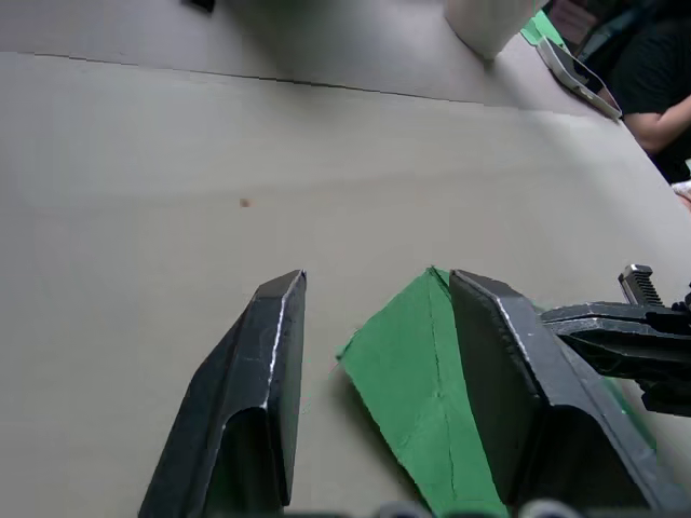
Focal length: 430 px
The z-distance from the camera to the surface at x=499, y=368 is 6.9 cm.
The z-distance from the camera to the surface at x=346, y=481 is 12.2 cm.
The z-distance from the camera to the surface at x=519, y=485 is 6.4 cm.
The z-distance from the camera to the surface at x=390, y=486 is 12.9 cm.
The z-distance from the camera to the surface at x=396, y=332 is 15.8 cm.
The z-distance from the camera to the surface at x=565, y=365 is 6.3 cm.
